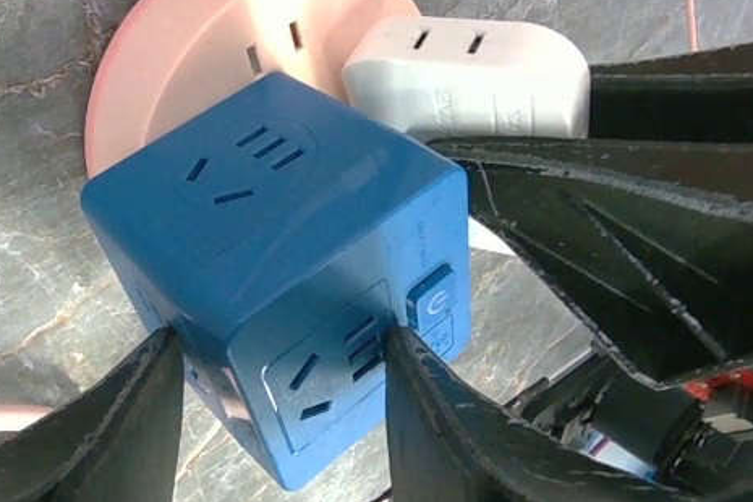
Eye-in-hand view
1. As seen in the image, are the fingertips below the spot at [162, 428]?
no
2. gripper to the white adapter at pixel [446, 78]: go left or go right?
right
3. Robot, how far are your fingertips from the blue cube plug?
3.1 cm
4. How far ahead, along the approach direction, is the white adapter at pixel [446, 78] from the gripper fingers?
4.4 cm
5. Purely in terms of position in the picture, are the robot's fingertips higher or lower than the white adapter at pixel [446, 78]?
lower
